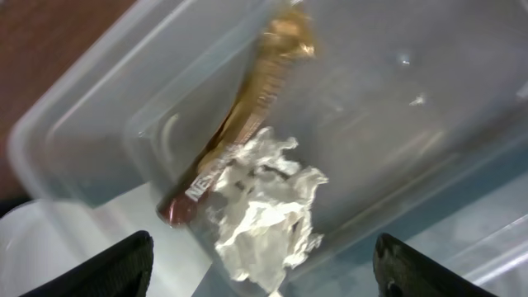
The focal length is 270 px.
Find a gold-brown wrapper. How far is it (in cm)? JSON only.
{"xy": [286, 45], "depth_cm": 19.0}
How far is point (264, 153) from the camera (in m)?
0.189
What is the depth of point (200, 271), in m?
0.187
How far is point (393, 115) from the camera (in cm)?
20.0
